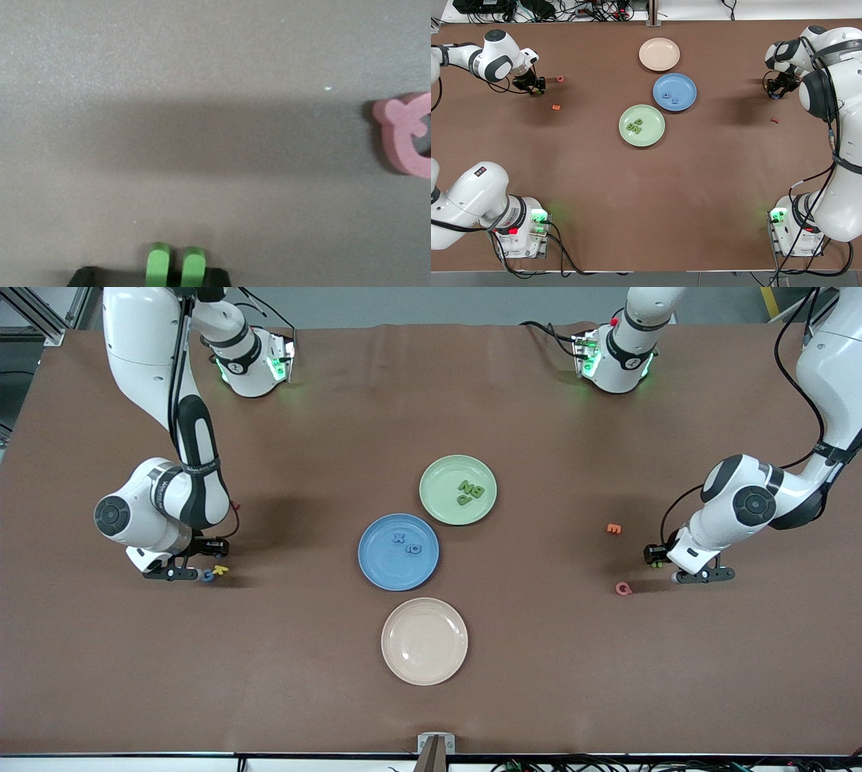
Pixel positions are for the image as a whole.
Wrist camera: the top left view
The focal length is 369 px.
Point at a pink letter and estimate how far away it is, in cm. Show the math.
Pixel: (426, 133)
Opposite edges: (422, 93), (422, 177)
Apparent size = 177 - 93 = 84 px
Real size ≈ 3.2 cm
Depth = focal length * real size / apparent size = 369 * 3.2 / 84 = 14.1 cm
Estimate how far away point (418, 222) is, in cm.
14.9
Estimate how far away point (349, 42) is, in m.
0.138
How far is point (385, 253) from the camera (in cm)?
15.1
